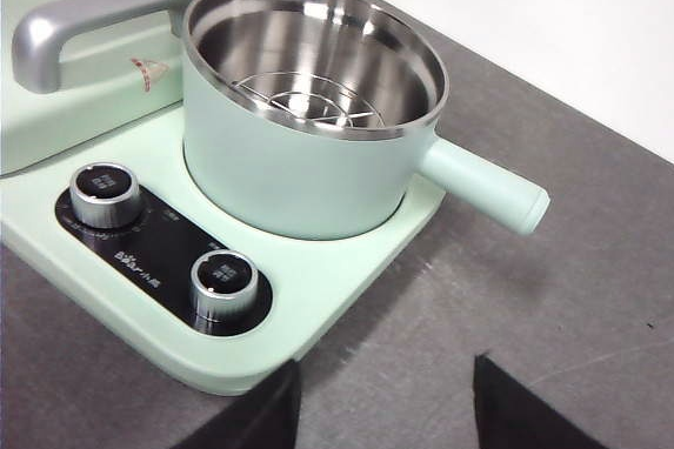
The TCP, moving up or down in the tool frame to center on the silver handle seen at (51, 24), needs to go eighty-one millimetres up.
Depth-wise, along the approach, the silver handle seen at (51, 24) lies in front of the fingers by two hundred one millimetres.
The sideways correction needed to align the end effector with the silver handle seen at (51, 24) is one hundred seventy-seven millimetres left.
